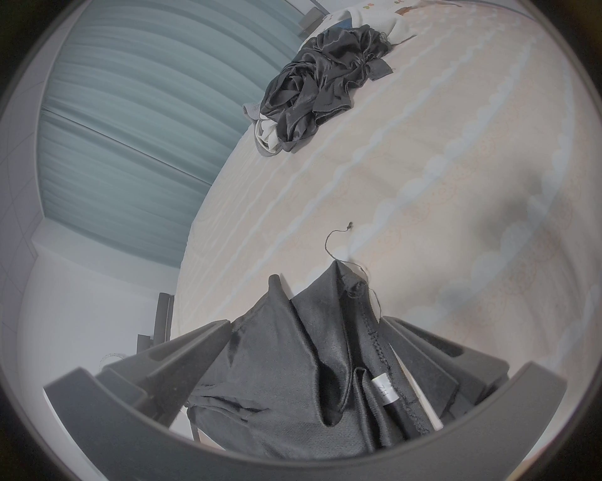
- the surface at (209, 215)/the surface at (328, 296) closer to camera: the surface at (328, 296)
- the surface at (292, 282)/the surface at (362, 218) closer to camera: the surface at (362, 218)
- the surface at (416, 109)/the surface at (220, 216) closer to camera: the surface at (416, 109)
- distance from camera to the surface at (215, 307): 317 mm
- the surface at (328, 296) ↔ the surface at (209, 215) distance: 753 mm
